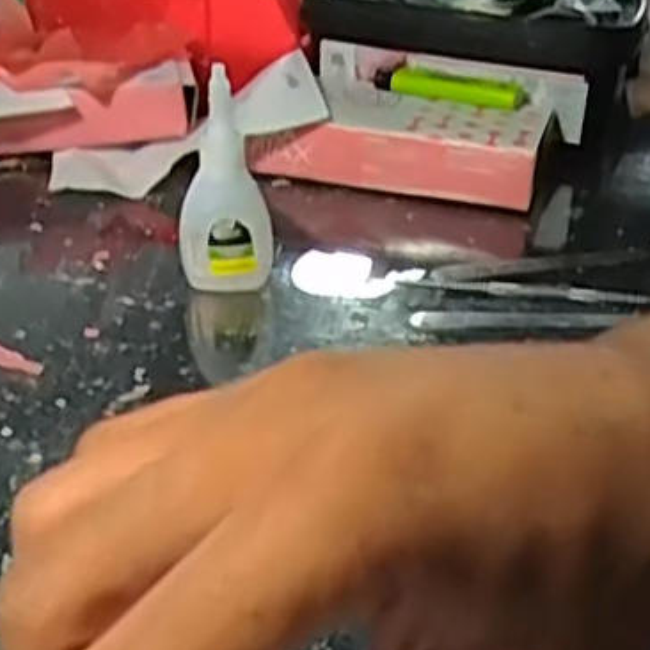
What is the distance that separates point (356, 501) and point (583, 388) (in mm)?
52

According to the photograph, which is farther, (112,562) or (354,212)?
(354,212)

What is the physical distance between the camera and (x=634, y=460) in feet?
0.543

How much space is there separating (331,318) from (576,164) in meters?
0.226

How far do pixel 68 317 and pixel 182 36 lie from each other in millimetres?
255

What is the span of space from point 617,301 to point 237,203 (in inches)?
6.23

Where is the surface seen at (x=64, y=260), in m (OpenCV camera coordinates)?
(-0.108, -0.026, 0.449)

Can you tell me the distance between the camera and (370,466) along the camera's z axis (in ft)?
0.463

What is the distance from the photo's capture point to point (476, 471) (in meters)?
0.148

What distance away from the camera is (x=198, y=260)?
42.1 cm

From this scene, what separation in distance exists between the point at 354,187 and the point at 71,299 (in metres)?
0.168

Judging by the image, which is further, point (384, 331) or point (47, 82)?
point (47, 82)

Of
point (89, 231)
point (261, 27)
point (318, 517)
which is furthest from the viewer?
point (261, 27)

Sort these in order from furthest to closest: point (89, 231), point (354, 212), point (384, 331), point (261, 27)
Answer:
point (261, 27)
point (354, 212)
point (89, 231)
point (384, 331)

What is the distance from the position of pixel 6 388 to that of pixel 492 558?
0.832ft

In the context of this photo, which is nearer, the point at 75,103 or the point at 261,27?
the point at 75,103

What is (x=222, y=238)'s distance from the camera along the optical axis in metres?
0.415

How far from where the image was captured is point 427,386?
0.513 ft

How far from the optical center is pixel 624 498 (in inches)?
6.33

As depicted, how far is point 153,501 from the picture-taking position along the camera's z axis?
0.517ft

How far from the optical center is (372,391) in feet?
0.511

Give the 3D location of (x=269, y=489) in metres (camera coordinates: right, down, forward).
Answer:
(-0.008, 0.023, 0.144)

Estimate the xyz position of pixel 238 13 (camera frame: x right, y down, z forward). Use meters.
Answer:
(-0.047, -0.173, 0.596)
